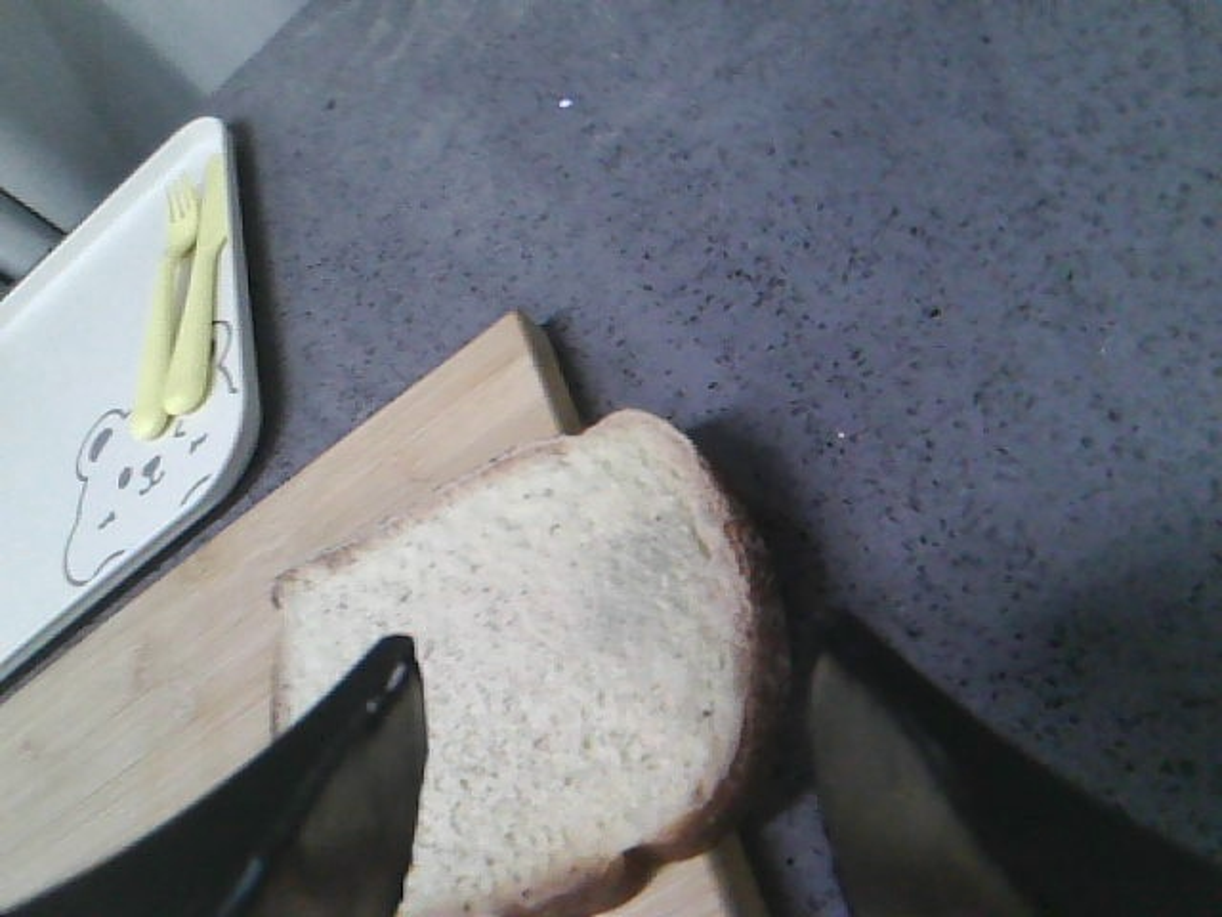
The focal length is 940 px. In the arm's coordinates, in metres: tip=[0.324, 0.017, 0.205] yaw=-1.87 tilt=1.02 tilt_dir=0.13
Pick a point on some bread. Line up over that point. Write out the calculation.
Bread: at (579, 591)
Spot straight below the gripper: (916, 804)
Error right in the picture ≈ -0.056 m
Error up in the picture ≈ 0.046 m
Picture right, in the arm's axes = (cos(yaw), sin(yaw)) = (cos(-1.87), sin(-1.87)) = (-0.295, -0.956)
Picture up, in the arm's axes = (-sin(yaw), cos(yaw)) = (0.956, -0.295)
Move = error right × picture right + error up × picture up = -0.056 × (-0.295, -0.956) + 0.046 × (0.956, -0.295) = (0.060, 0.040) m
Goal = tip + move = (0.324, 0.017) + (0.060, 0.040) = (0.384, 0.057) m
Distance to move = √(0.060² + 0.040²) = 0.072 m
Already lined up (within 0.02 m)? 0.072 ≥ 0.02, so no
